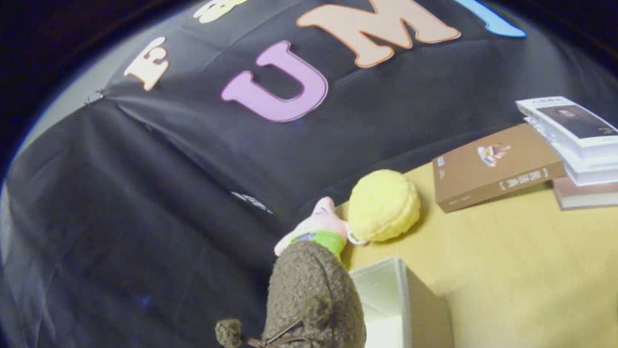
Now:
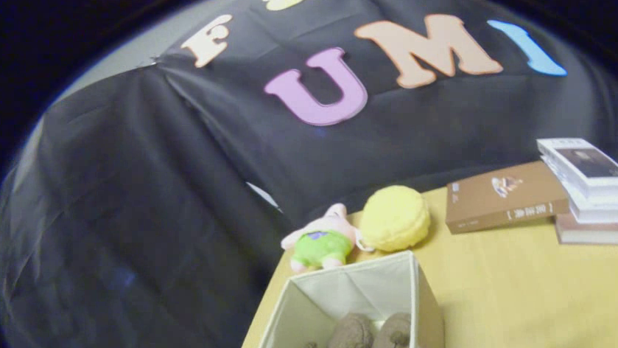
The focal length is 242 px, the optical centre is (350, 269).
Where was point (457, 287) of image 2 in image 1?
[459, 272]
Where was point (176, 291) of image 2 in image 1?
[185, 315]
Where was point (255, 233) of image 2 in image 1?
[250, 241]
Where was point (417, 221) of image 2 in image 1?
[405, 207]
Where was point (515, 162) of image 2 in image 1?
[499, 127]
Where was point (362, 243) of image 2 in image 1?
[353, 237]
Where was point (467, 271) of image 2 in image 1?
[467, 253]
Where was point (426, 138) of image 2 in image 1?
[399, 114]
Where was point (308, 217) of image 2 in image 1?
[299, 214]
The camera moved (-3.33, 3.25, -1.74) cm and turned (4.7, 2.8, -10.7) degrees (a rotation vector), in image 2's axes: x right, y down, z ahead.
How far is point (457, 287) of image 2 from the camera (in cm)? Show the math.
Same point in image 1: (459, 272)
Lens distortion: too large to triangulate
Estimated depth: about 41.3 cm
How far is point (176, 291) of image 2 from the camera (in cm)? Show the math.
Same point in image 1: (185, 315)
Lens distortion: too large to triangulate
Estimated depth: about 53.5 cm
